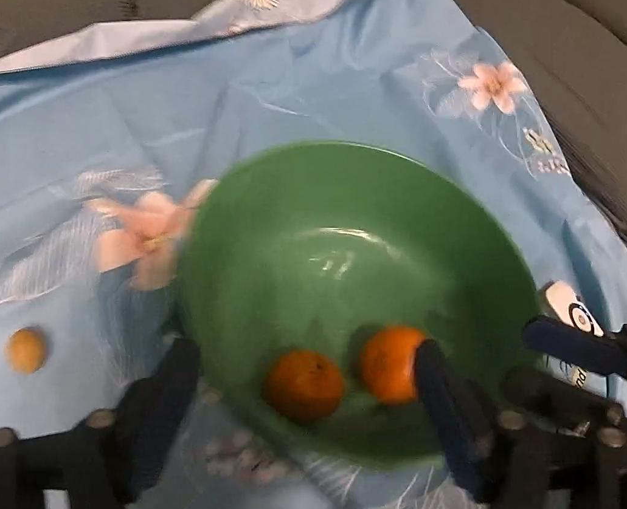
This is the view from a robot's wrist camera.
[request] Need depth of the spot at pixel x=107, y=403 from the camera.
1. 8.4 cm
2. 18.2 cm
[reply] 2
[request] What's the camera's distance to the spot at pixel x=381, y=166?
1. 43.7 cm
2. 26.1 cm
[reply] 2
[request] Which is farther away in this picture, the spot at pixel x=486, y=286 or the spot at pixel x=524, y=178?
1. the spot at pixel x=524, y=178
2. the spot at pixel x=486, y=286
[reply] 1
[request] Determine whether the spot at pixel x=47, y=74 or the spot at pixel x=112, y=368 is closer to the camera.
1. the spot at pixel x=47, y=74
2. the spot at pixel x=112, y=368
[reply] 2
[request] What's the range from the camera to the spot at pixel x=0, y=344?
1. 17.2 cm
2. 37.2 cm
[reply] 1
